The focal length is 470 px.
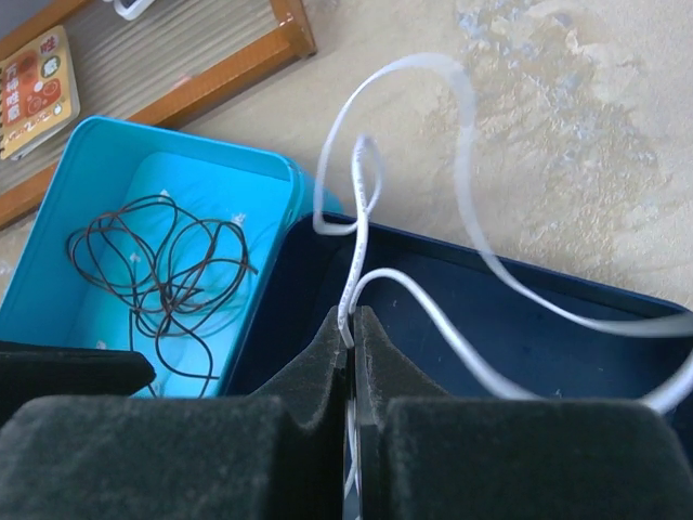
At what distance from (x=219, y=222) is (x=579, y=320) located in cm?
22.6

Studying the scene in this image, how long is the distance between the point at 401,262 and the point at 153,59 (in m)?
0.260

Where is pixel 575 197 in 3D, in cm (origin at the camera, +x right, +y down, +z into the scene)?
(11.6, -3.2, 23.6)

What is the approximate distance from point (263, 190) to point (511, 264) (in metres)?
0.174

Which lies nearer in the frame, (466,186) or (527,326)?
(527,326)

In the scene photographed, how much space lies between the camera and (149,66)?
36.6cm

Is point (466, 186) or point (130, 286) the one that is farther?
point (130, 286)

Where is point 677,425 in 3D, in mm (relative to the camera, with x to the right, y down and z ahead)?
(137, 68, 188)

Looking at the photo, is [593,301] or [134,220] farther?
[134,220]

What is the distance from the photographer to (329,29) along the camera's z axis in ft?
1.061

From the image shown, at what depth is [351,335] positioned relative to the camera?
118mm

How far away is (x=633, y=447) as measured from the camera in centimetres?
3.1

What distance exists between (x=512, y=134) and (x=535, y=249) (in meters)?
0.066

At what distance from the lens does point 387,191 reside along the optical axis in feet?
0.915

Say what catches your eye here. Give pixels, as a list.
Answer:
- white cable [361,226]

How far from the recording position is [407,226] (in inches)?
10.57

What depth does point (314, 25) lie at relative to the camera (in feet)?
1.080

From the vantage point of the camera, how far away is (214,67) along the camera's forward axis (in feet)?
1.064
